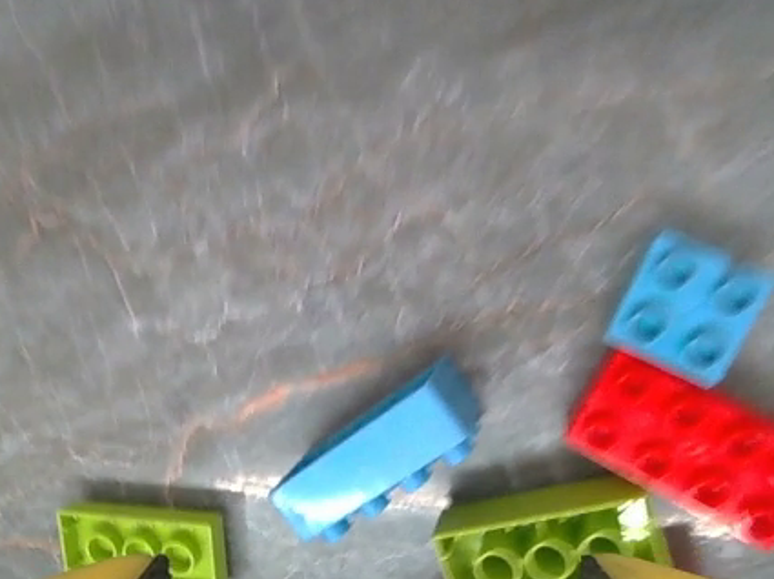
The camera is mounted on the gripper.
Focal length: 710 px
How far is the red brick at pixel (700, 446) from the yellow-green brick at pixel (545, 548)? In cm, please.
5.7 centimeters
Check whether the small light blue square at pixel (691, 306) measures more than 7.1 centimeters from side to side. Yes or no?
No
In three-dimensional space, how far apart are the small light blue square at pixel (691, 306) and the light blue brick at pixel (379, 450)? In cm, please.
9.4 centimeters
